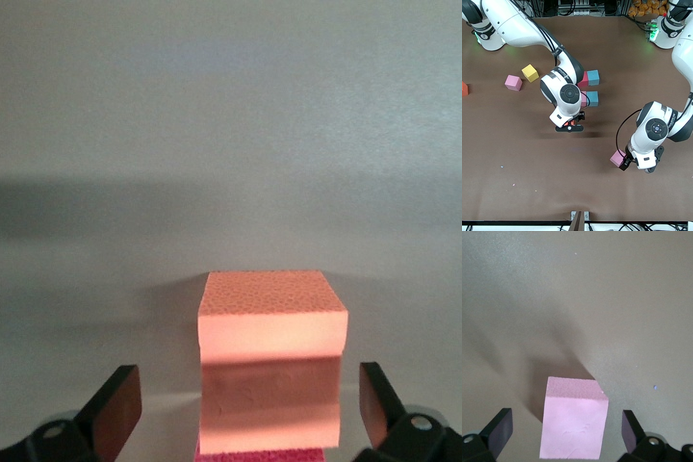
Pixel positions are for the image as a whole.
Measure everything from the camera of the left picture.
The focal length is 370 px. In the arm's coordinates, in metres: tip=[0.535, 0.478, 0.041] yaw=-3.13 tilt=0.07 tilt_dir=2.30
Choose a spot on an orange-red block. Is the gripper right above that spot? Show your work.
Orange-red block: pixel (270, 337)
Going straight down, the gripper lands at: (250, 368)
Error right in the picture ≈ 0.008 m
Error up in the picture ≈ 0.023 m
Picture right, in the arm's axes = (cos(yaw), sin(yaw)) = (cos(-3.13), sin(-3.13)) = (-1.000, -0.012)
Picture up, in the arm's axes = (-sin(yaw), cos(yaw)) = (0.012, -1.000)
Move = error right * picture right + error up * picture up = 0.008 * (-1.000, -0.012) + 0.023 * (0.012, -1.000) = (-0.008, -0.023) m
Target = tip + move = (0.535, 0.478) + (-0.008, -0.023) = (0.527, 0.455) m
Length of the move = sqrt((-0.008)^2 + (-0.023)^2) = 0.024 m
Lined up (within 0.02 m)? 0.024 >= 0.02, so no
